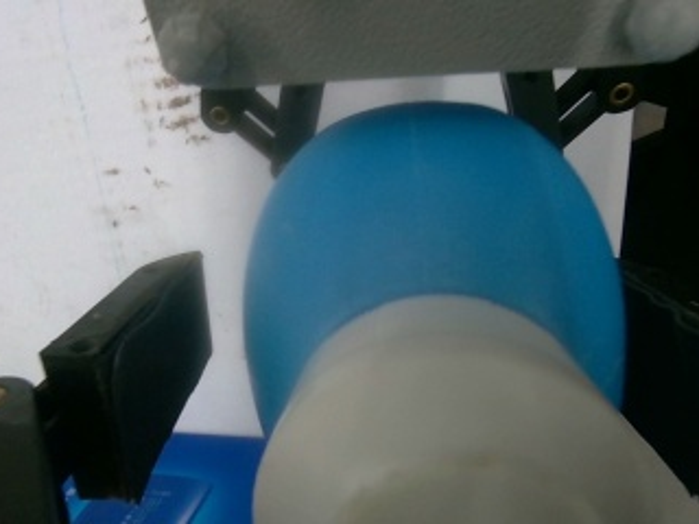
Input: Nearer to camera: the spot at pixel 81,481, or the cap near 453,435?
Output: the cap near 453,435
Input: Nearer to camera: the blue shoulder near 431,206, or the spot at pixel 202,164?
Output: the blue shoulder near 431,206
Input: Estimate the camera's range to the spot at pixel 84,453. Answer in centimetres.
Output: 7.2 cm
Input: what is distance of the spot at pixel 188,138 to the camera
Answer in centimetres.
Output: 27.0 cm
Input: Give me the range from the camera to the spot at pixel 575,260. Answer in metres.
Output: 0.075 m
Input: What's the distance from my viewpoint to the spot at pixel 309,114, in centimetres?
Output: 12.1 cm
